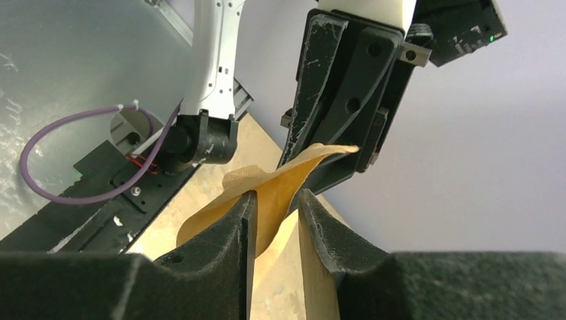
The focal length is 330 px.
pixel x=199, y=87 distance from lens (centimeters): 44.9
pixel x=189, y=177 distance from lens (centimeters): 57.6
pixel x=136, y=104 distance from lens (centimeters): 54.3
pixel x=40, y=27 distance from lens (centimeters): 48.7
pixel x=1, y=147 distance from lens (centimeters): 39.3
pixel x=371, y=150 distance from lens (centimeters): 23.3
